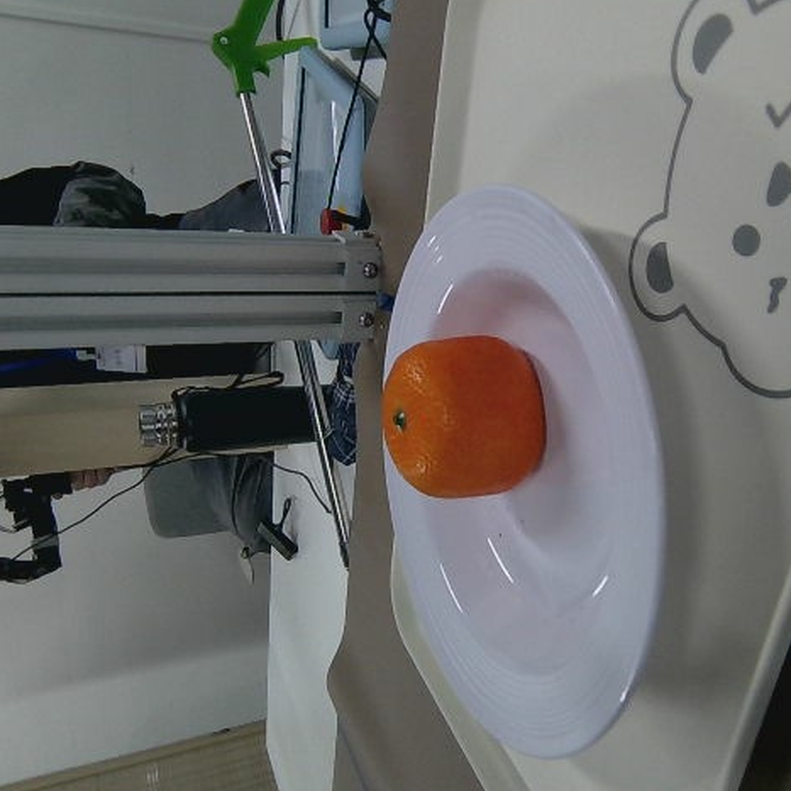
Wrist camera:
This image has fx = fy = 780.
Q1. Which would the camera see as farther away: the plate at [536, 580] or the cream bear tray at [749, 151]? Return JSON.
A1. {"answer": "plate"}

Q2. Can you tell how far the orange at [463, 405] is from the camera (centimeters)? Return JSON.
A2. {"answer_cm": 30.8}

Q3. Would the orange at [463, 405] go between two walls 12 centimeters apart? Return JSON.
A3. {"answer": true}

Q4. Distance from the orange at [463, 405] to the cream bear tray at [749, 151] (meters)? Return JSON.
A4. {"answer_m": 0.139}

